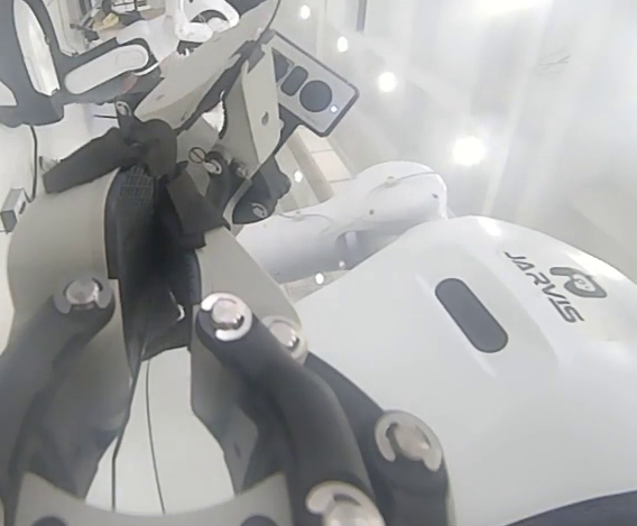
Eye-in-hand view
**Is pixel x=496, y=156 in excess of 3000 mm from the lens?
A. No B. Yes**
B

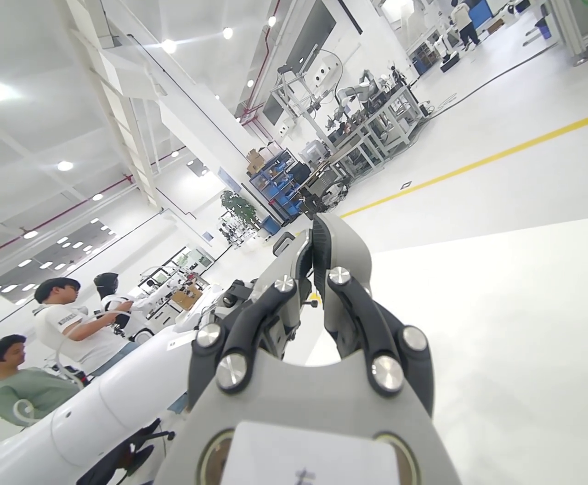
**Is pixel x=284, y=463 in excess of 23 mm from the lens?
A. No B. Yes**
B

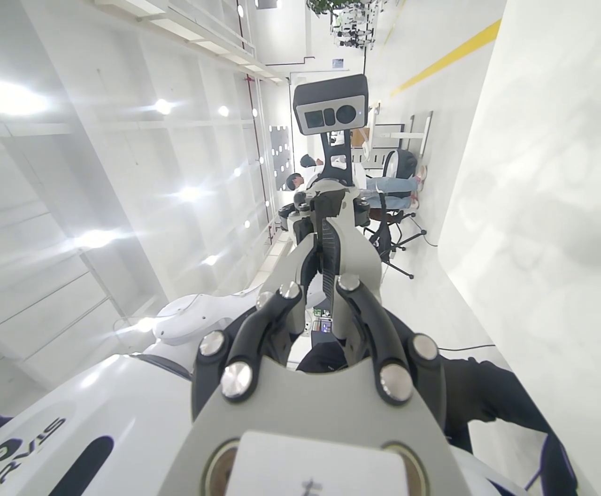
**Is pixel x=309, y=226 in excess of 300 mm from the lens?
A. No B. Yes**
A

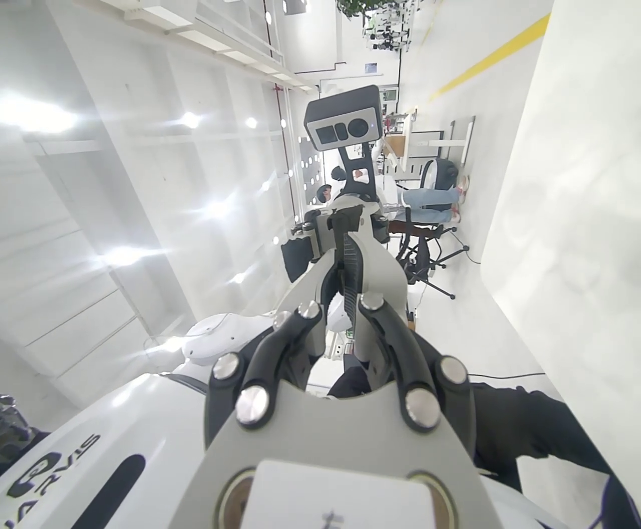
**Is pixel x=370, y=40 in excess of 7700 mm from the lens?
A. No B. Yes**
A

